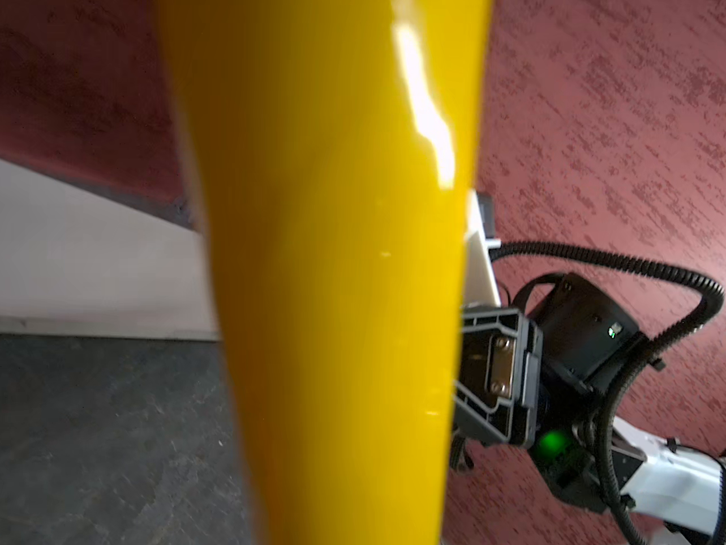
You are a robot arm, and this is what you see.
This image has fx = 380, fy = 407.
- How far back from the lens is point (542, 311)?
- approximately 29 cm
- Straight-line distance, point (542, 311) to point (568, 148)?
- approximately 50 cm
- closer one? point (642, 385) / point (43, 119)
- point (43, 119)
